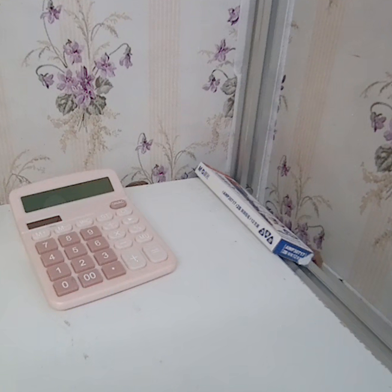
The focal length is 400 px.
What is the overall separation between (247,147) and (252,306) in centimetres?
27.9

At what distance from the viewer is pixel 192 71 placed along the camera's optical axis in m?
0.525

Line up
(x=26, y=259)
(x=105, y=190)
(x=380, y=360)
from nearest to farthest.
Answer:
(x=380, y=360) < (x=26, y=259) < (x=105, y=190)

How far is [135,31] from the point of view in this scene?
1.561 feet

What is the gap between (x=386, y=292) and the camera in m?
0.421

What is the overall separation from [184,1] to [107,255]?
0.986 feet

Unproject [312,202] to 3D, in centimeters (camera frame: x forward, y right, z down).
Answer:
(50.6, 12.8, 0.9)

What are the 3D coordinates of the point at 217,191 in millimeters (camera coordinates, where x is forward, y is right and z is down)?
(493, 21, -4)

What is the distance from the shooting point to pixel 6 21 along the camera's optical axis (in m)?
0.413

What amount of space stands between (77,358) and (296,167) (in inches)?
13.92

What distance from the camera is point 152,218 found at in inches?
17.30

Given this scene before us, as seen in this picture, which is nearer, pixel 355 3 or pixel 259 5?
pixel 355 3

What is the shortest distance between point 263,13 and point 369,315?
0.327 m

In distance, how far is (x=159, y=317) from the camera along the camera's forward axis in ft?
1.019

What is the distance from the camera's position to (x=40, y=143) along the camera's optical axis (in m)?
0.474

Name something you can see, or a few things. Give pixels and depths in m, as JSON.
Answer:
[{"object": "slim box", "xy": [255, 213], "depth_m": 0.438}, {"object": "pink calculator", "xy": [90, 241], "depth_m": 0.355}]

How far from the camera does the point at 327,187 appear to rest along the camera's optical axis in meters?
0.482
